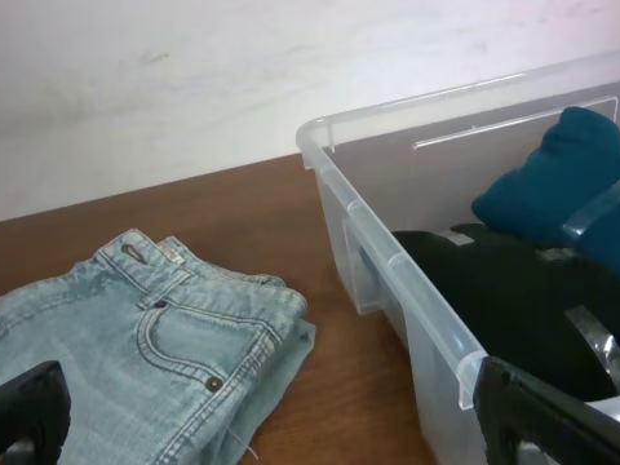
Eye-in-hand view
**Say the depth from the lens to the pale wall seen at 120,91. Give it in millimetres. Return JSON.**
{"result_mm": 538}

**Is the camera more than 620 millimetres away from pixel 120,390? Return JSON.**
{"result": false}

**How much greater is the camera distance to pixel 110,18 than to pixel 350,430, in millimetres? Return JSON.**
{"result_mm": 233}

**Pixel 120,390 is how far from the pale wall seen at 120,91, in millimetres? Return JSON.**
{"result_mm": 429}

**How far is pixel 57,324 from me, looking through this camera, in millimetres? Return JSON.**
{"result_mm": 296}

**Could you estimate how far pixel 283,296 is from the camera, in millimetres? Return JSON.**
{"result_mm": 300}

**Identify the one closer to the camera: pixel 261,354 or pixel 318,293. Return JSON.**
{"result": "pixel 261,354"}

